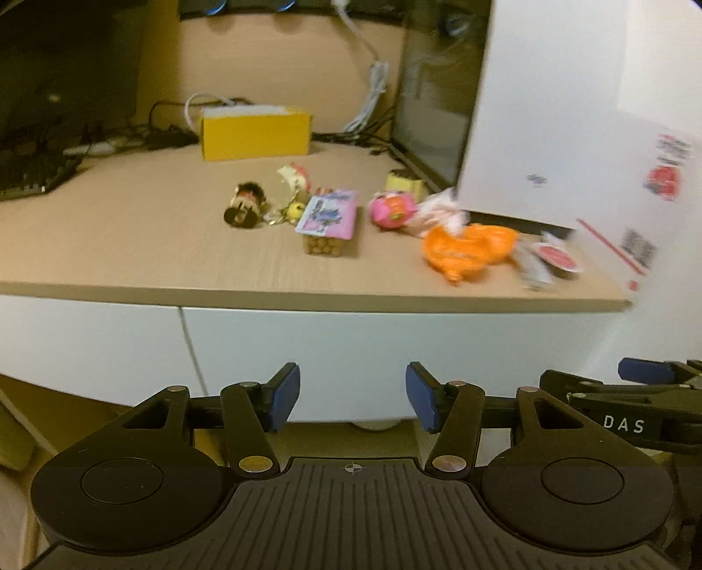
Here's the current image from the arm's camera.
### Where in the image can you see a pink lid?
(326, 222)

